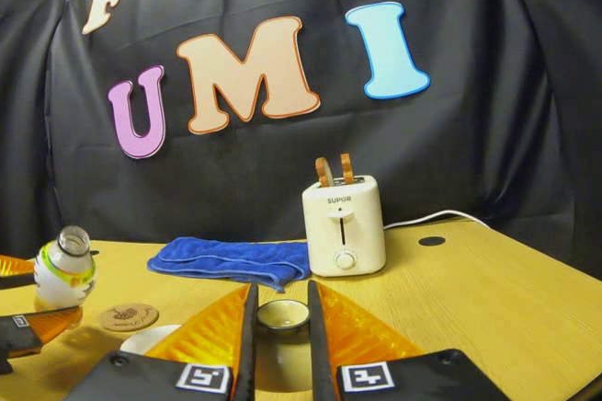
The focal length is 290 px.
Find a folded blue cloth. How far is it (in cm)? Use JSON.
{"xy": [231, 259], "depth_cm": 51.1}
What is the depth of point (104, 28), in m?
0.994
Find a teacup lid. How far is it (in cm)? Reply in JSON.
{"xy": [283, 316], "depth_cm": 12.1}
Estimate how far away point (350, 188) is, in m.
0.438
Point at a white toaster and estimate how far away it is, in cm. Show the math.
Position in the image: (343, 224)
Opposite edges: (306, 231), (382, 223)
Span in the image = sqrt((382 - 306)**2 + (231 - 223)**2) = 76 px
True span ~ 12.0 cm
Depth = focal length * true span / span in the image = 290 * 12.0 / 76 = 45.8 cm
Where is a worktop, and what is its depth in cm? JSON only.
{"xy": [504, 316], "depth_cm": 20.7}
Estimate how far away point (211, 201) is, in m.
0.830
